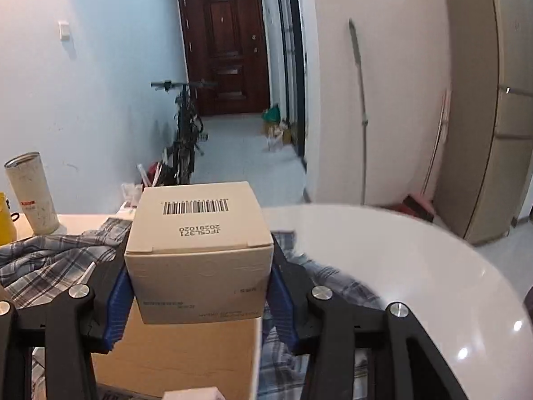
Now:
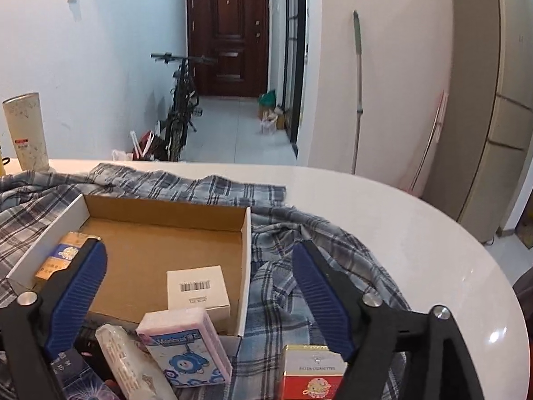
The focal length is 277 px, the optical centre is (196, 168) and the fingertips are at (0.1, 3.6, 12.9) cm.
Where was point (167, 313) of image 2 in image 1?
[184, 394]
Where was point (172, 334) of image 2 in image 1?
out of view
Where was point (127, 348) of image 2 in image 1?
out of view
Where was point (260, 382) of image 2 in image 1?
out of view
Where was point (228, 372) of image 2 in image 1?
out of view
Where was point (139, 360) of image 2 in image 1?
out of view
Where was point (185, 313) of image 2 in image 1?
[199, 395]
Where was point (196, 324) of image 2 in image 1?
out of view
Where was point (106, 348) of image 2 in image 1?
out of view
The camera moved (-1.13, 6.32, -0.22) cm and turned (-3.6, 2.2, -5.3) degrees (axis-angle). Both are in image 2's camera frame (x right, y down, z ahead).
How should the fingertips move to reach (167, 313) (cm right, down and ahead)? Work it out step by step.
Match in image 1: (184, 394)
Lens distortion: too large to triangulate
Depth ≈ 18.1 cm
Right of the camera ≈ -2.1 cm
Down from the camera ≈ 10.6 cm
From the fingertips = (right, down, depth) - fingertips = (-2.1, 10.6, 18.1) - (0.1, 3.6, 12.9) = (-2.2, 7.0, 5.2) cm
Between the fingers? no
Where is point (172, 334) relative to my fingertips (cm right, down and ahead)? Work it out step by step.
Match in image 1: out of view, so can't triangulate
Depth ≈ 16.4 cm
Right of the camera ≈ -1.6 cm
Down from the camera ≈ 11.3 cm
From the fingertips = (right, down, depth) - fingertips = (-1.6, 11.3, 16.4) - (0.1, 3.6, 12.9) = (-1.7, 7.7, 3.5) cm
Between the fingers? no
